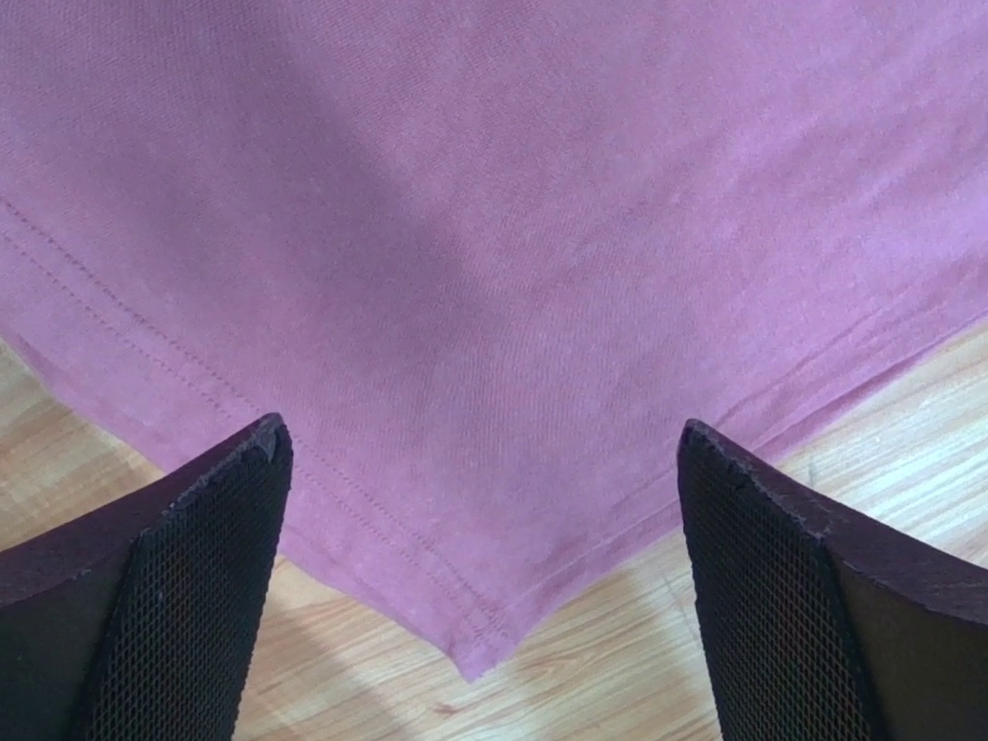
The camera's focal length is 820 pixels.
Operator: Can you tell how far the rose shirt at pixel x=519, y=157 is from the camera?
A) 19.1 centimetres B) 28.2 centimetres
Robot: A)
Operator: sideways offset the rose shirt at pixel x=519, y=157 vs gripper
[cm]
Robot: 0.8 centimetres to the right
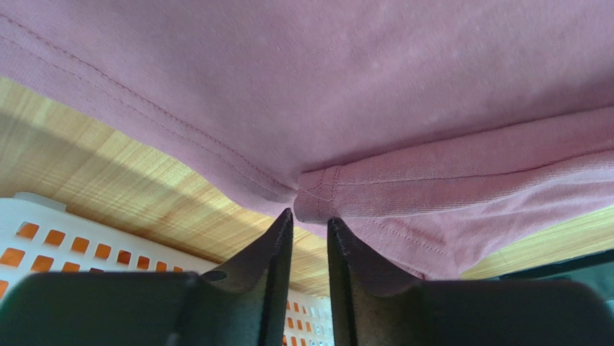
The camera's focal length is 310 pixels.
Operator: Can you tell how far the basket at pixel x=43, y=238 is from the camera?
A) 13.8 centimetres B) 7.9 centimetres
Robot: A)
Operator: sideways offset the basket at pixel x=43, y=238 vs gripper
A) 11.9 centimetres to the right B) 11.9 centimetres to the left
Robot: B)
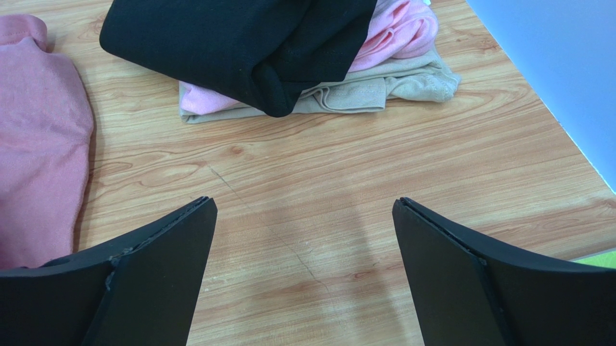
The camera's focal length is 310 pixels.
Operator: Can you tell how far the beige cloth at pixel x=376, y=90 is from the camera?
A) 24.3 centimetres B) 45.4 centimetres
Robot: A)
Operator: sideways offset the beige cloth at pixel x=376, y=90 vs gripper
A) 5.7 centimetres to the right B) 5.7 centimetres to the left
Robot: A)
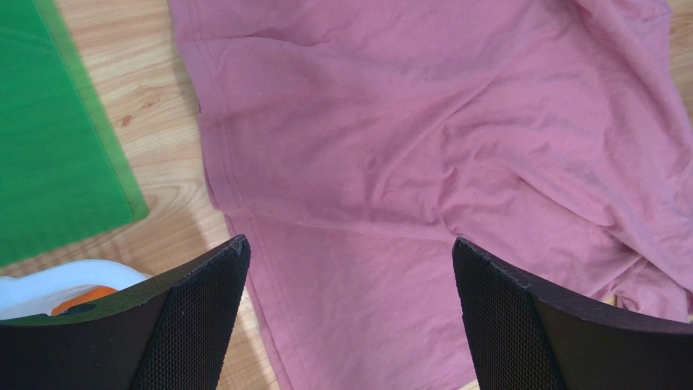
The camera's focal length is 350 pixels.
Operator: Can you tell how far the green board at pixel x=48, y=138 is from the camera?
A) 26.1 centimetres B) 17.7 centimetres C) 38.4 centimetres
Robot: A)
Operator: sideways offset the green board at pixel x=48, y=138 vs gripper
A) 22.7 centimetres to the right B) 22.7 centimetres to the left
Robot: B)
